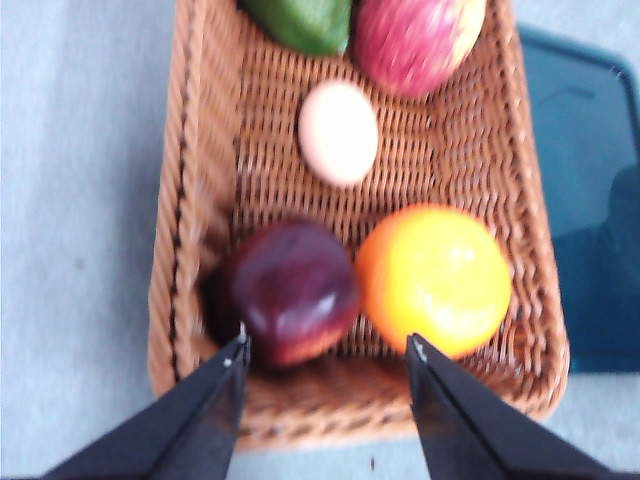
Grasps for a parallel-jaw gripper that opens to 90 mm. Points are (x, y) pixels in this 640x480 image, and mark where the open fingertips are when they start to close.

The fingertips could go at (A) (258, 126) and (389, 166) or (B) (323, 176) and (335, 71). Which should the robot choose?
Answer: A

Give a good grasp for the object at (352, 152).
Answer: [[270, 133], [379, 146]]

